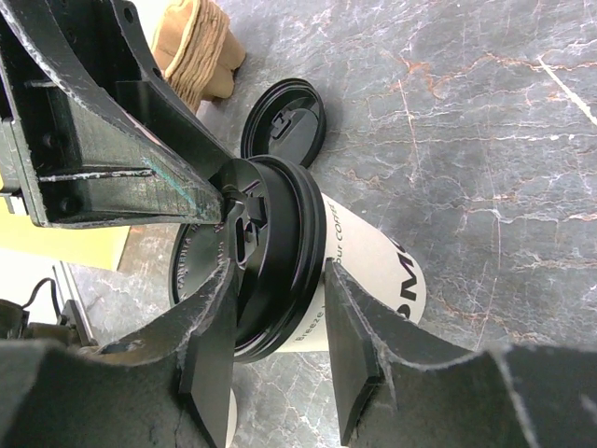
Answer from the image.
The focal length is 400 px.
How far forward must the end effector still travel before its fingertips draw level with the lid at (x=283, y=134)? 0.202m
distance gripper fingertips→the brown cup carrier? 0.334m
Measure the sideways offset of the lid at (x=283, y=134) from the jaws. left: 0.003m
